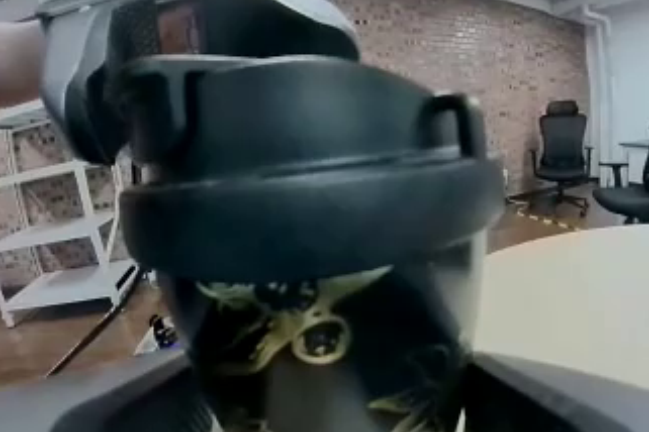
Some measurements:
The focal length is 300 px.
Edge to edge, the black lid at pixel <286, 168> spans 3.4 cm.
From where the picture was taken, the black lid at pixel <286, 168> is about 4.7 cm away.
